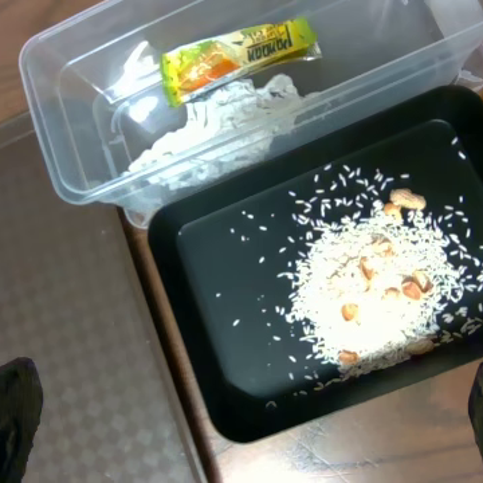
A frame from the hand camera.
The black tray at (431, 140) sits 32.1 cm from the gripper's fingertips.
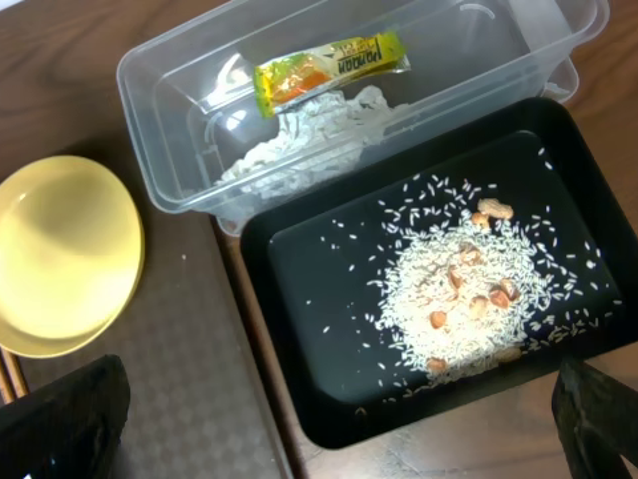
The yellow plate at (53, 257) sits 41.5 cm from the gripper's fingertips.
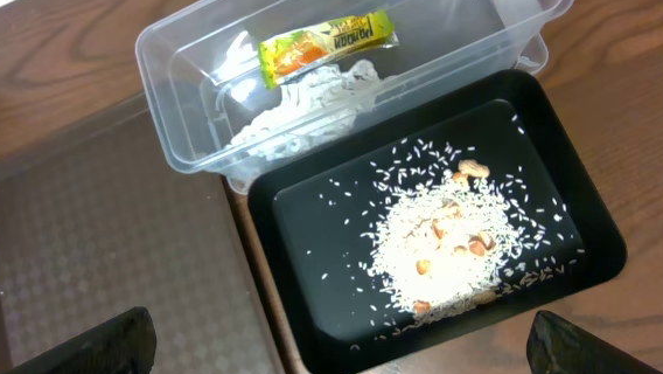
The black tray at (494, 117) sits 32.1 cm from the gripper's fingertips.
